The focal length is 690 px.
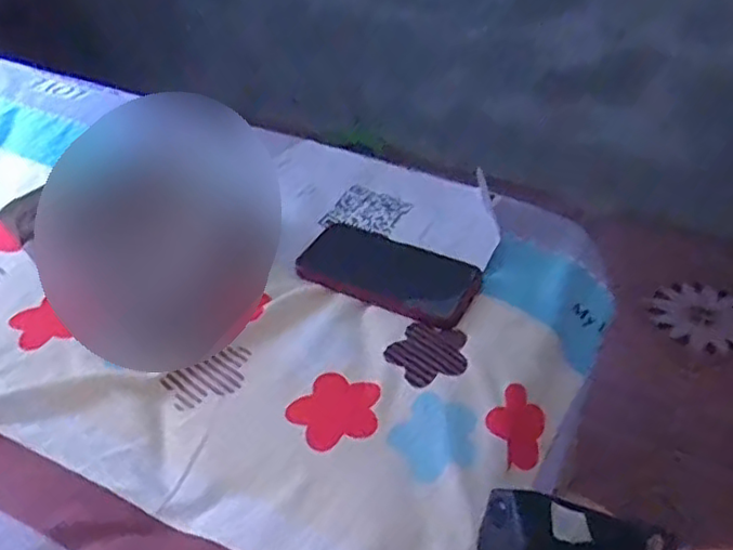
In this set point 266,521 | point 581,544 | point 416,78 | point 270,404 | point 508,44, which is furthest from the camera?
point 416,78

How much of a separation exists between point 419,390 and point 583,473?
58.8 centimetres

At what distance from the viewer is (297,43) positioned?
1435mm

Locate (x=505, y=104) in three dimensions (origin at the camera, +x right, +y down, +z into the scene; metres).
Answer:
(0.277, -0.340, 1.363)

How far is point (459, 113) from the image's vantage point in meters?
1.44

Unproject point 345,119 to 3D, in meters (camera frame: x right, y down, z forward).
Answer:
(-0.044, -0.340, 1.509)

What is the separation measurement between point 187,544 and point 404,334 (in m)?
0.23

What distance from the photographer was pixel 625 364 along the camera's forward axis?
1.08 m

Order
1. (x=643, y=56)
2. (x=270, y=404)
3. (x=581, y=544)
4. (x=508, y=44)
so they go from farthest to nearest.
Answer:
1. (x=508, y=44)
2. (x=643, y=56)
3. (x=270, y=404)
4. (x=581, y=544)

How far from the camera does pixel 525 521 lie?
0.898ft

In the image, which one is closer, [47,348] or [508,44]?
[47,348]

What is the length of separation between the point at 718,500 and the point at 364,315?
0.67 meters

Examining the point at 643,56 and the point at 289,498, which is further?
the point at 643,56

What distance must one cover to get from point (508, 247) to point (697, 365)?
0.63 m

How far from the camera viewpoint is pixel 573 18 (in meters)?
1.05

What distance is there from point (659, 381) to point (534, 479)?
0.61 m

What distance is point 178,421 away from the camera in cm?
51.5

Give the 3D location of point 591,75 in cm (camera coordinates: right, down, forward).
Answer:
(37.9, -33.6, 114.4)

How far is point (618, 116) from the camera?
3.973 feet

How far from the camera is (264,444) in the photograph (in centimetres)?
49.8

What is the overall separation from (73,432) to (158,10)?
135.8 centimetres

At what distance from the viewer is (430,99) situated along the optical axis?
1.44 m

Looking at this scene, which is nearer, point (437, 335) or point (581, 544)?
point (581, 544)
